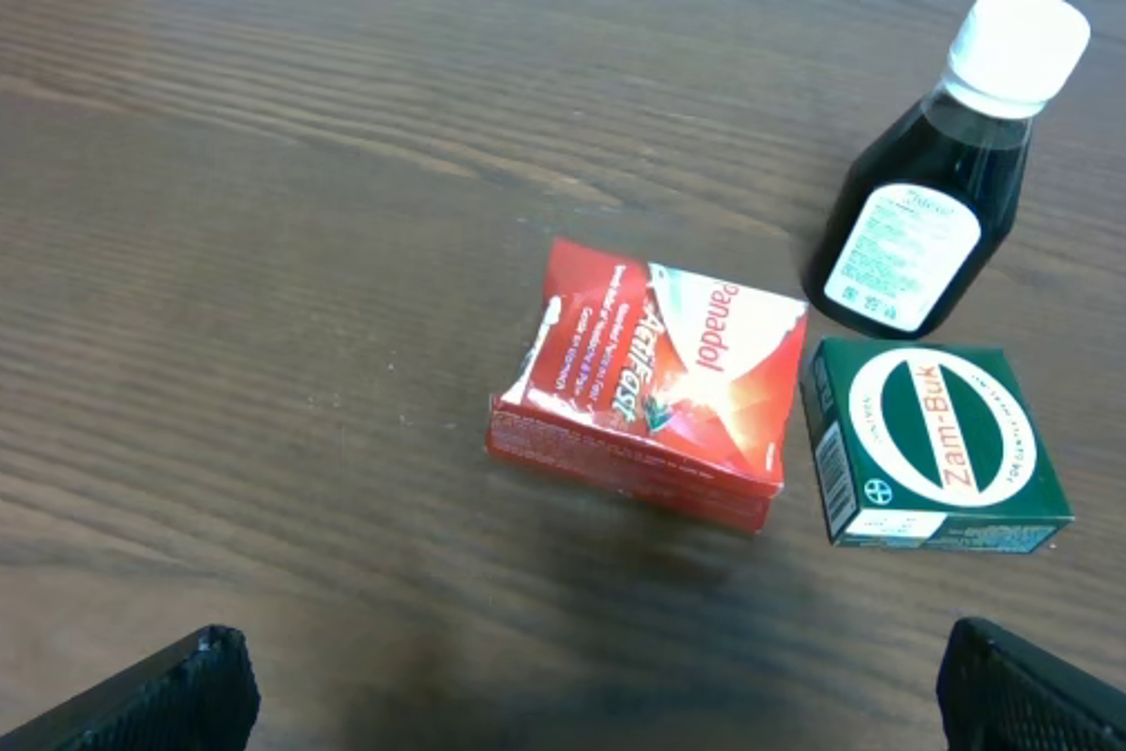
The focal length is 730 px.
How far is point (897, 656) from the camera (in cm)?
20.2
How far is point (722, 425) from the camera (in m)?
0.206
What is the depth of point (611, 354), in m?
0.213
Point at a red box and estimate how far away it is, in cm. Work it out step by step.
Location: (655, 385)
Edge pixels: (532, 344), (787, 420)
Size in pixels = √((787 − 532)² + (420 − 344)²) = 266 px
True size ≈ 7.7 cm
Distance from the camera = focal length × true size / size in pixels = 730 × 7.7 / 266 = 21.1 cm
